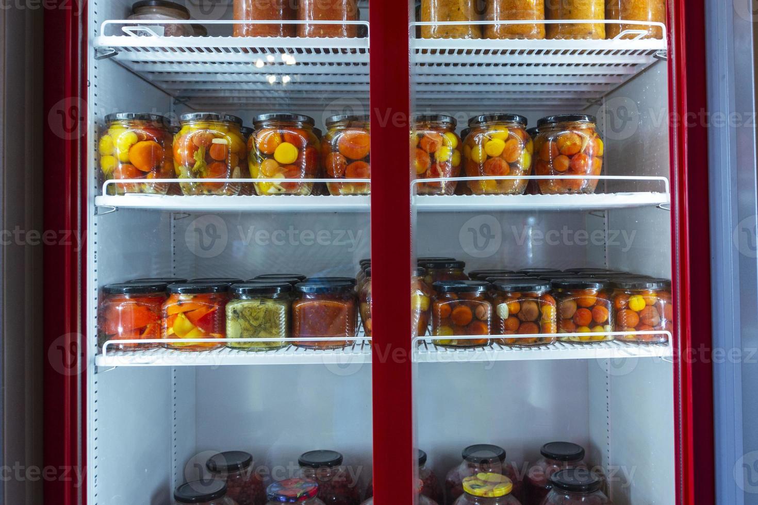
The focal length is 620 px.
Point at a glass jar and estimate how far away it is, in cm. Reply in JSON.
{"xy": [209, 152], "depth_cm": 108.0}
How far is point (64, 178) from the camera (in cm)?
97.2
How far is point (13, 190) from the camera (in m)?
0.933
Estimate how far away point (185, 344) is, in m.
1.075
